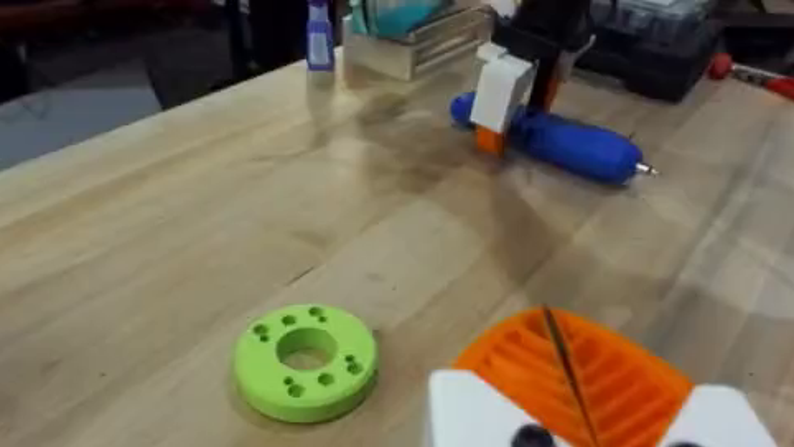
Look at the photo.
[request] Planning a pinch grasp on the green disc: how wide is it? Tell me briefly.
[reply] Looks like 0.087 metres.
